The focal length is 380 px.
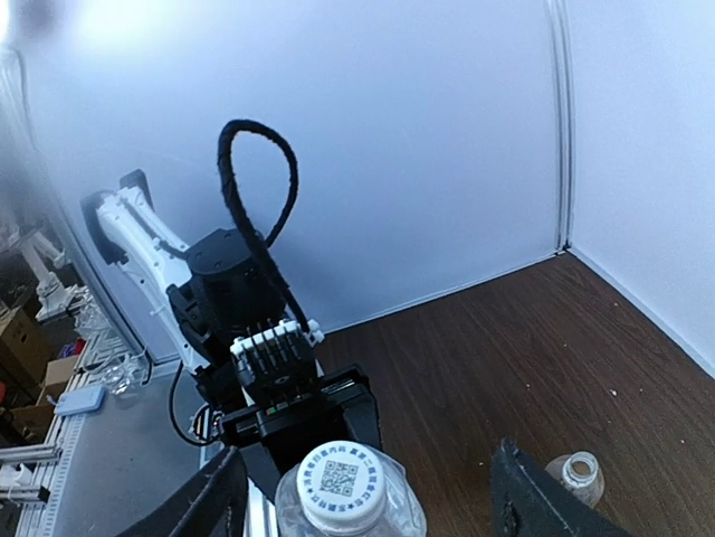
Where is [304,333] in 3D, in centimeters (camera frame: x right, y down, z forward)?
(-2.9, 3.3, 18.3)

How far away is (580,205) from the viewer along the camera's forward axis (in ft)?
2.42

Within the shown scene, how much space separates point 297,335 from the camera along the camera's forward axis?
0.18 metres

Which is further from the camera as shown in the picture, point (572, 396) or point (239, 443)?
point (572, 396)

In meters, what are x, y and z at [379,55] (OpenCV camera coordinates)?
(0.027, -0.348, 0.561)

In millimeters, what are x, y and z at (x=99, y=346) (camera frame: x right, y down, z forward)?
(-704, 213, 830)

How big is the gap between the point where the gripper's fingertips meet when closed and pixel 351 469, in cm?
2.5

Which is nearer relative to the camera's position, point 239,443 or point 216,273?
point 239,443

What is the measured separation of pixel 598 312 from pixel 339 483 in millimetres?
670

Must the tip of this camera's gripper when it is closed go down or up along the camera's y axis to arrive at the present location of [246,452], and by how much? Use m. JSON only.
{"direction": "down", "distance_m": 0.050}

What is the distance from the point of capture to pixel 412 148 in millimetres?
654

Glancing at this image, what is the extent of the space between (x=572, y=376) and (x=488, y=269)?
0.34 m

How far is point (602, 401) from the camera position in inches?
18.33

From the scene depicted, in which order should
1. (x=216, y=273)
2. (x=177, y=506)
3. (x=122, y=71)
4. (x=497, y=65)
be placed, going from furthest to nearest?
(x=497, y=65) → (x=122, y=71) → (x=216, y=273) → (x=177, y=506)

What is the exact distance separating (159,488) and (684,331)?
935mm

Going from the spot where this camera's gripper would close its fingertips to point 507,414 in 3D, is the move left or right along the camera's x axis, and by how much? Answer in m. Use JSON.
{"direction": "right", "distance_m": 0.210}

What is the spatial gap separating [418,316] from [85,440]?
74.9 cm

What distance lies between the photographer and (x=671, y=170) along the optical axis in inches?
17.97

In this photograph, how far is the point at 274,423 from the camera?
0.20 meters

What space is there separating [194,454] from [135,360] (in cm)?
31.1

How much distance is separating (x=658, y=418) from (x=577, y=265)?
0.40m

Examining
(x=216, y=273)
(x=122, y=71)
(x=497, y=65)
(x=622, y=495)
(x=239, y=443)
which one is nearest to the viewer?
(x=239, y=443)

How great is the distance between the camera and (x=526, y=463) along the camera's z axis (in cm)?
7.6

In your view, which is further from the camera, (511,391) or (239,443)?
(511,391)

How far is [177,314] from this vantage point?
0.32 m

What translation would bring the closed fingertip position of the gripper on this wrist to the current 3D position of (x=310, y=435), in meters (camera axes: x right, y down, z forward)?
(-0.033, 0.045, 0.114)

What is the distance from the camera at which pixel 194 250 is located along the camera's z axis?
0.855 feet
